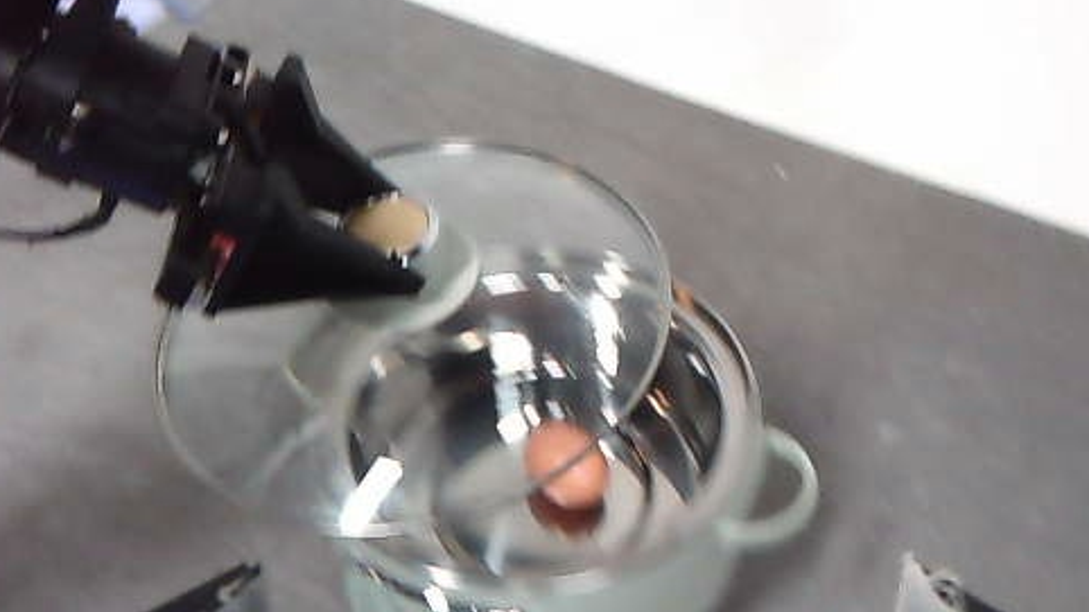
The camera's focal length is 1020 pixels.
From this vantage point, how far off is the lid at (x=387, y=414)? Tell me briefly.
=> Along the camera's viewing axis, the lid at (x=387, y=414) is 58.9 centimeters out.
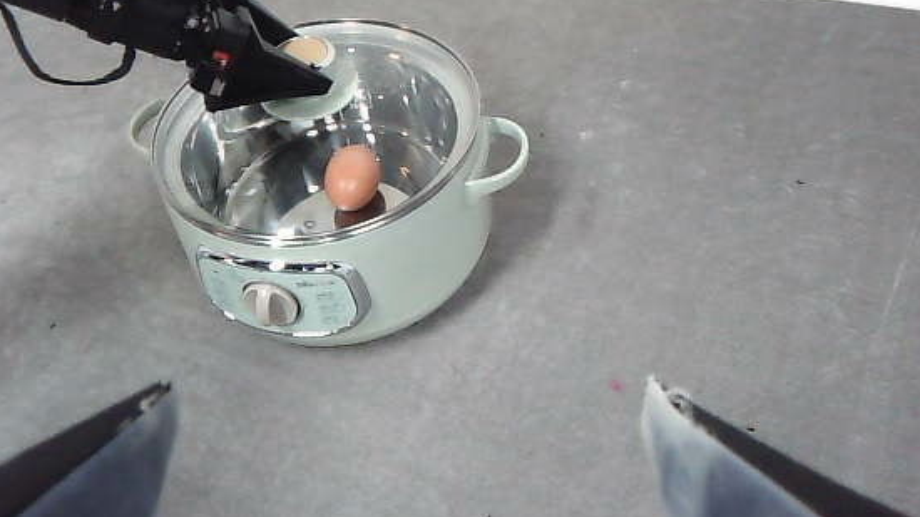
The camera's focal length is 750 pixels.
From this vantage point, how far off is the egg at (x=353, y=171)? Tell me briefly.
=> Along the camera's viewing axis, the egg at (x=353, y=171) is 58.3 centimeters out.
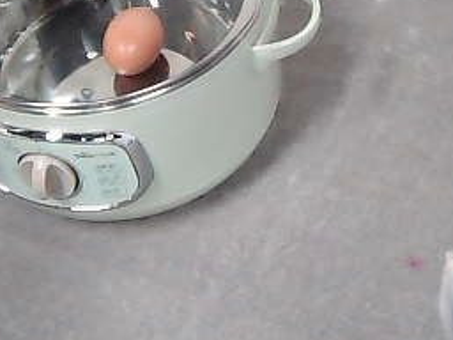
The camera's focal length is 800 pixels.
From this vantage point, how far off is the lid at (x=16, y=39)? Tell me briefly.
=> Along the camera's viewing axis, the lid at (x=16, y=39) is 61.9 centimeters out.
